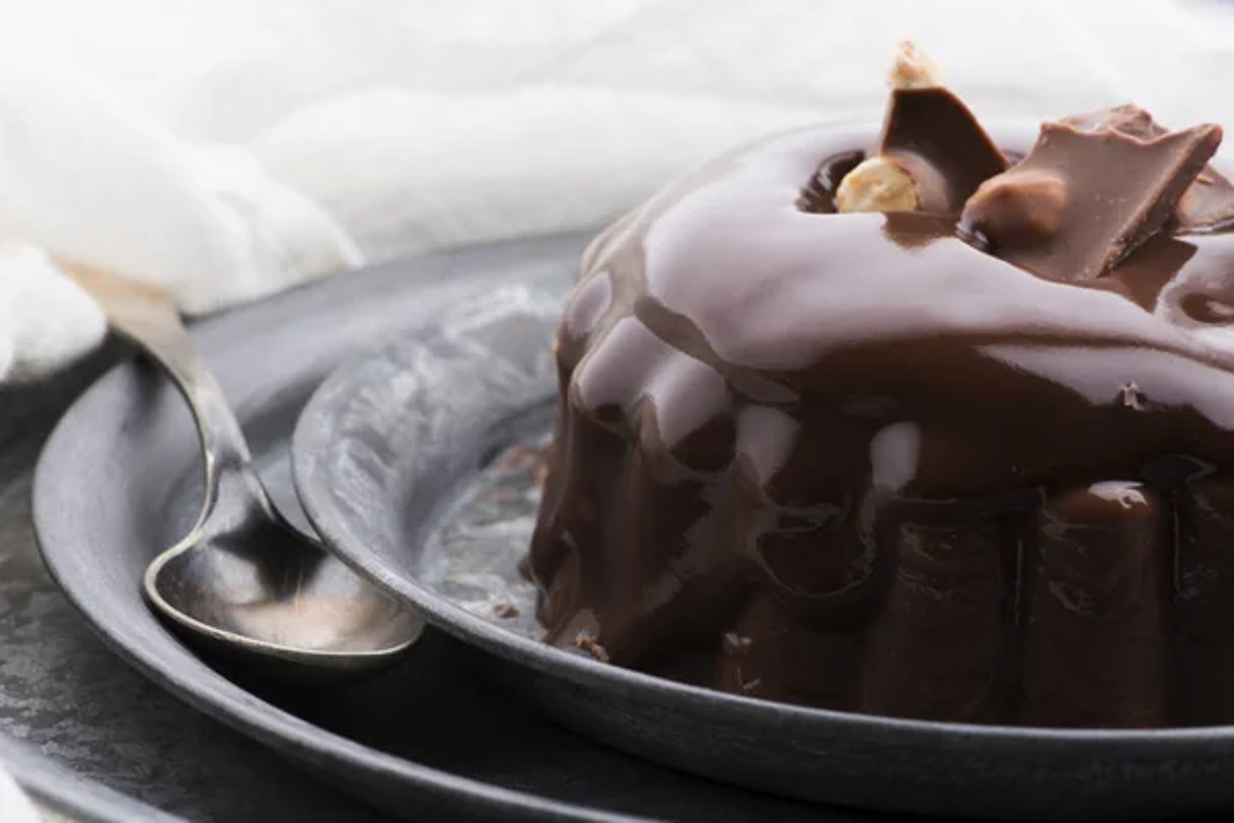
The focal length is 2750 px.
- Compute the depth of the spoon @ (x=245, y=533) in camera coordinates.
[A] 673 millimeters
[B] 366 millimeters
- B
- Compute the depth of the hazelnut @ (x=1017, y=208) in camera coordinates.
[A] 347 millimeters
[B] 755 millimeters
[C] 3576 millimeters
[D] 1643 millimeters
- A
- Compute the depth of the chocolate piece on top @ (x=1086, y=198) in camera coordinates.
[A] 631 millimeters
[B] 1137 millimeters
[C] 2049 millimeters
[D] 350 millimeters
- D
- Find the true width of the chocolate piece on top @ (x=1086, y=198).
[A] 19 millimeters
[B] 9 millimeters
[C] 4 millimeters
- A
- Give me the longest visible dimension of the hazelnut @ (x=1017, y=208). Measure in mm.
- 14 millimeters.
